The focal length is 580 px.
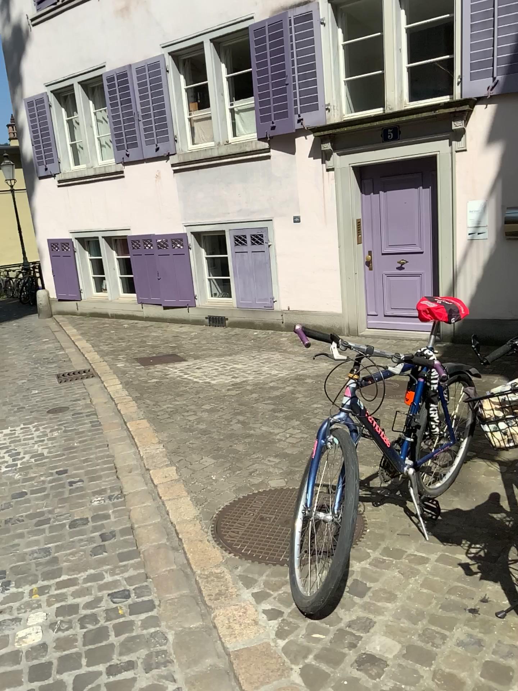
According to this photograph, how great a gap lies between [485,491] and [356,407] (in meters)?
1.18

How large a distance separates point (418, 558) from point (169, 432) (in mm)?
2143

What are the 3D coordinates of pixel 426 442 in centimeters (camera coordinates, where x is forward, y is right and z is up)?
(254, 73, -44)

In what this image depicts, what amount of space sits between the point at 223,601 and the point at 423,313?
1483 mm

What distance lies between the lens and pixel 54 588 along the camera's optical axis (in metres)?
2.38

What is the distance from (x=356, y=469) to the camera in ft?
7.25

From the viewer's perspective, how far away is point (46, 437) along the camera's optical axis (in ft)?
13.8

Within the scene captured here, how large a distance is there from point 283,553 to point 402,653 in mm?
684

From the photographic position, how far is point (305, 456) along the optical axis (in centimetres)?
350

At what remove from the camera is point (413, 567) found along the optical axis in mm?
2299

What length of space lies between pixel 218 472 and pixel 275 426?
77cm

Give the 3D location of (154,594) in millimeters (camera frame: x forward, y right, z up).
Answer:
(2283, -421, -992)

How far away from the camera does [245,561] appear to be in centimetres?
240

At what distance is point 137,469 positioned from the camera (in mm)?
3533

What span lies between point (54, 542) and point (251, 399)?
7.06ft

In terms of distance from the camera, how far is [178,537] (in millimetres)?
2680

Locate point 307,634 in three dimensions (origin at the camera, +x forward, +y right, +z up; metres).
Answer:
(1.93, 0.16, -0.97)

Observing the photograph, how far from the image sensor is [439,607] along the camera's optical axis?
2.04m
